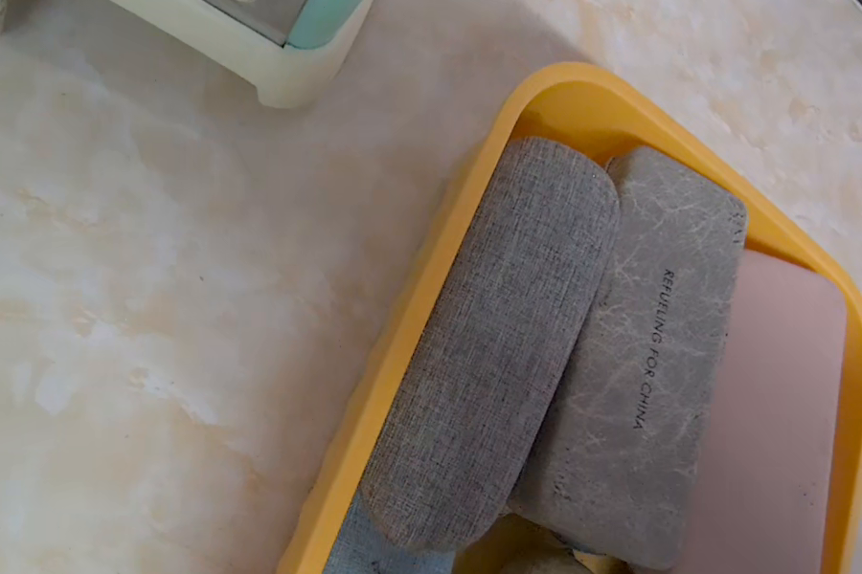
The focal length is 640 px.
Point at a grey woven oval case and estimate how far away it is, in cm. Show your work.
Position in the image: (521, 285)
Opposite edges: (409, 549), (577, 152)
Apparent size = sqrt((577 - 409)**2 + (549 - 152)**2) = 431 px
True size ~ 15.7 cm
Distance from the camera = focal length * true size / apparent size = 640 * 15.7 / 431 = 23.3 cm
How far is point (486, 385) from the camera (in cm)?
22.9
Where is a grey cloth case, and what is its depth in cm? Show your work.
Position in the image: (610, 473)
Opposite edges: (588, 550), (698, 174)
Apparent size = sqrt((698 - 588)**2 + (550 - 174)**2) = 392 px
True size ~ 15.8 cm
Distance from the camera = focal length * true size / apparent size = 640 * 15.8 / 392 = 25.8 cm
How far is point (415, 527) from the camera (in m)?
0.222
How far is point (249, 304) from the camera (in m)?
0.274
